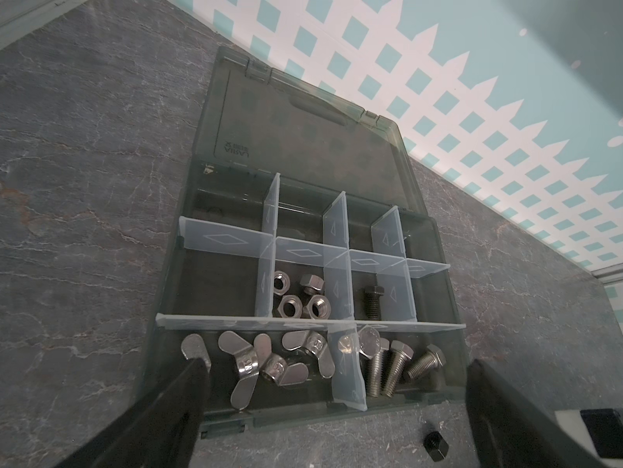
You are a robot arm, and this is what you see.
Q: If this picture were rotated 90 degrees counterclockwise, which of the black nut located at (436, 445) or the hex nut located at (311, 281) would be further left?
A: the hex nut
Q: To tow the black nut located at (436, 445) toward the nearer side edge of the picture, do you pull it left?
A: no
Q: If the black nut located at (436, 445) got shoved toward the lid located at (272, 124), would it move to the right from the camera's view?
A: no
